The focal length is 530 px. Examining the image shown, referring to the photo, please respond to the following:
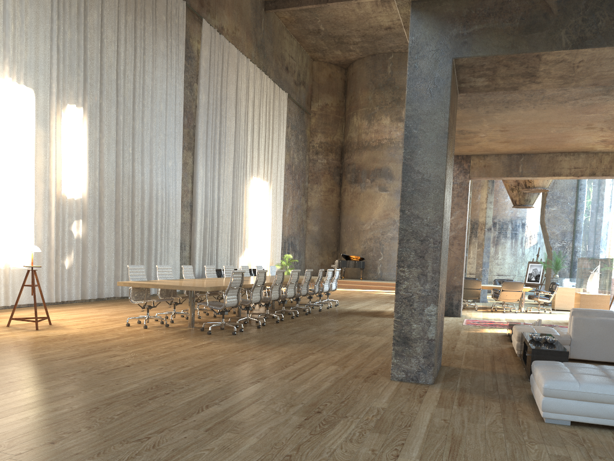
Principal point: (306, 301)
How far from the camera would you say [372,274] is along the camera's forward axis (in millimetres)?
26916

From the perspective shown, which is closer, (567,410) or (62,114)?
(567,410)

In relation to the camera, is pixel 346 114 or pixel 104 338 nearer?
pixel 104 338

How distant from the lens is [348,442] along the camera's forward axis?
361 centimetres

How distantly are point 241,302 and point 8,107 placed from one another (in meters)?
5.95

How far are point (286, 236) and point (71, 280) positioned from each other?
14303 mm

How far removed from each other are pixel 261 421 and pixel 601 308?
10.4 meters

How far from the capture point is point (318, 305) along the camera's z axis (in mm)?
13028

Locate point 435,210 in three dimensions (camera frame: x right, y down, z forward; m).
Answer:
(1.30, -0.92, 5.33)

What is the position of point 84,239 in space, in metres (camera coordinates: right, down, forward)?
(-5.19, -1.45, 12.30)

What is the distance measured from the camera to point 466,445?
11.9 ft

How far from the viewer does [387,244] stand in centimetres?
2661

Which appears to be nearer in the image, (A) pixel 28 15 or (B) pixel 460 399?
(B) pixel 460 399

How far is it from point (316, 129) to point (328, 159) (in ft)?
5.30

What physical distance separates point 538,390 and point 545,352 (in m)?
1.35

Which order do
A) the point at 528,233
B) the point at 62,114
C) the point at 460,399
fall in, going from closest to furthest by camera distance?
the point at 460,399, the point at 62,114, the point at 528,233

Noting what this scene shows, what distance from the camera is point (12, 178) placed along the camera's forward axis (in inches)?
407

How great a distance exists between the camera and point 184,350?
6786 mm

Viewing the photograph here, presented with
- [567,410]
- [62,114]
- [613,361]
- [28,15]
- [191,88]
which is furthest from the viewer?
[191,88]

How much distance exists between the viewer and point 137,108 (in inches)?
545

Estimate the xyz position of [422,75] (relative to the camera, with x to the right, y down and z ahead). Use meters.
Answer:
(1.16, -2.26, 5.28)

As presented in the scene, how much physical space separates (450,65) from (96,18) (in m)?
10.3

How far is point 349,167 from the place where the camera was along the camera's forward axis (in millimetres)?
27713
